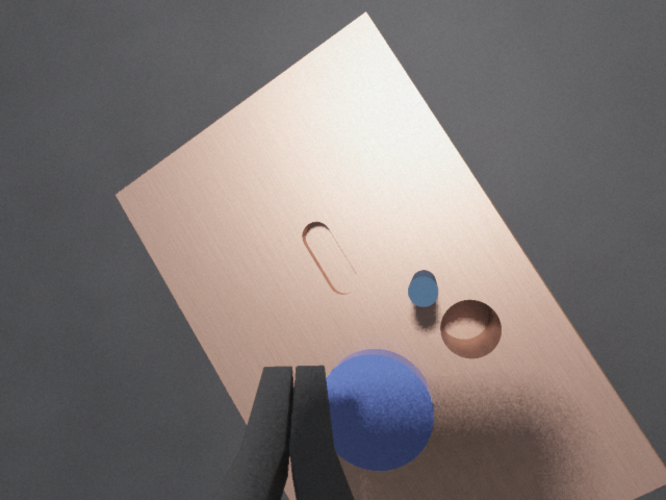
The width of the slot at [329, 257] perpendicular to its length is 1 cm.
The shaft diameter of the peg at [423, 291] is 1 cm.
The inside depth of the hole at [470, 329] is 4 cm.
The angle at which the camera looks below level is 79°.
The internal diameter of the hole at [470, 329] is 2 cm.
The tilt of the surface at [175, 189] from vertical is 90°.
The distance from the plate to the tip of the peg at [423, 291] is 4 cm.
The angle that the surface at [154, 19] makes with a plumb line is 90°.
